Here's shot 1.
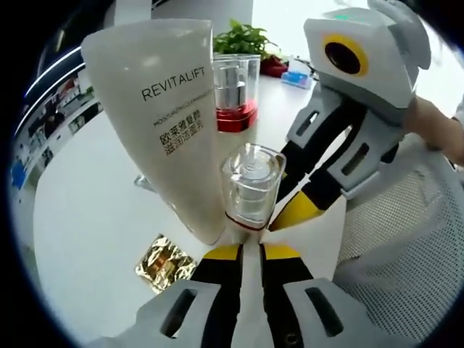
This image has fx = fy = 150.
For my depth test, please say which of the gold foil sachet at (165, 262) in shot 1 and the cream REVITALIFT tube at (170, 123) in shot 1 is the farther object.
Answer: the gold foil sachet
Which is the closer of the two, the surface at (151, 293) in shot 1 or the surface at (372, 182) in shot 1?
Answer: the surface at (372, 182) in shot 1
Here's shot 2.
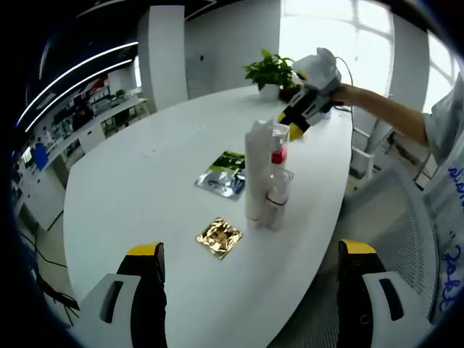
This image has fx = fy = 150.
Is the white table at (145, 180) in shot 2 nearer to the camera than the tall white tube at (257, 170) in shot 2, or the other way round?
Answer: the tall white tube
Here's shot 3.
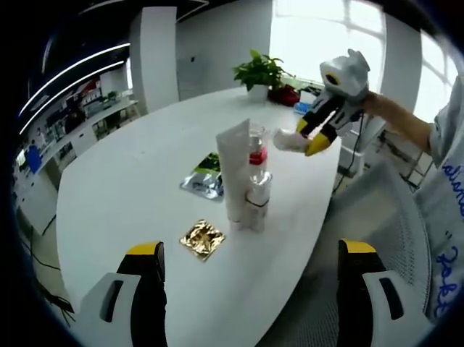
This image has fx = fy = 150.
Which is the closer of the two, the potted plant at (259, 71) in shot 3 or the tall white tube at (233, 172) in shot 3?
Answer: the tall white tube
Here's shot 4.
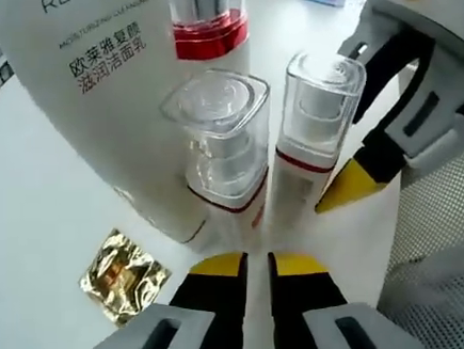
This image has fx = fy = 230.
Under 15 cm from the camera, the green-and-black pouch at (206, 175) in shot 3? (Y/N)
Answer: N
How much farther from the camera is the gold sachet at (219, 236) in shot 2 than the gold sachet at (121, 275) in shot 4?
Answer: 11.1 cm
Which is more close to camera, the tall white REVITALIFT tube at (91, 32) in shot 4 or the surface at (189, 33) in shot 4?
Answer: the tall white REVITALIFT tube at (91, 32) in shot 4
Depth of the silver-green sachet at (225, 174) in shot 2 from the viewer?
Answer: 37.7 cm
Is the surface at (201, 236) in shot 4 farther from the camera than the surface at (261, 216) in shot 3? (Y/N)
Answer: N
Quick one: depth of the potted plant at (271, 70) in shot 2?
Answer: 82.1 cm
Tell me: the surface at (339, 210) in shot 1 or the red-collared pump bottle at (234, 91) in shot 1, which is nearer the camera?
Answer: the red-collared pump bottle at (234, 91) in shot 1
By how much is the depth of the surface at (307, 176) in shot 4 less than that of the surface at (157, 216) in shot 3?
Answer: 18.3 cm
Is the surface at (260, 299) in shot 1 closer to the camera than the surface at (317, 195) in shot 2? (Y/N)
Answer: Y
